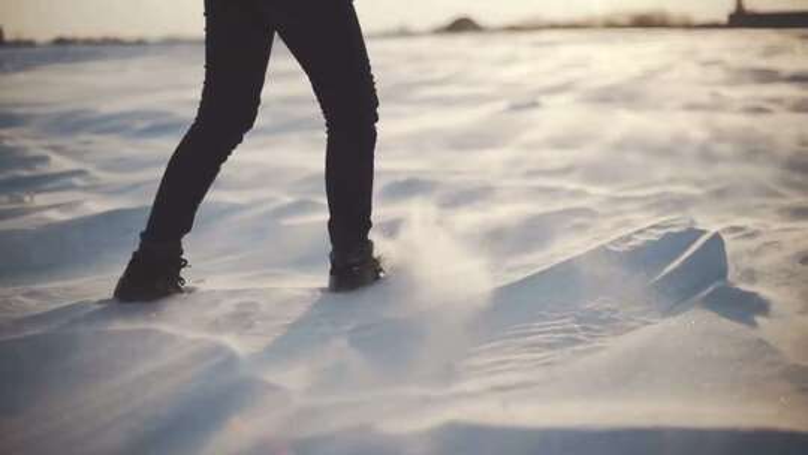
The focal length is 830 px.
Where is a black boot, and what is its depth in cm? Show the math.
Location: (151, 273)
Edges: (117, 298), (181, 250)
Span in pixels = √((181 − 117)² + (298 − 250)²) = 80 px
Real span ≈ 18.0 cm
Distance = focal length × real span / span in pixels = 830 × 18.0 / 80 = 186.8 cm
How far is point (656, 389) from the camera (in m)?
1.414
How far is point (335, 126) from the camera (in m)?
1.800
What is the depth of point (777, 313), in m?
1.616
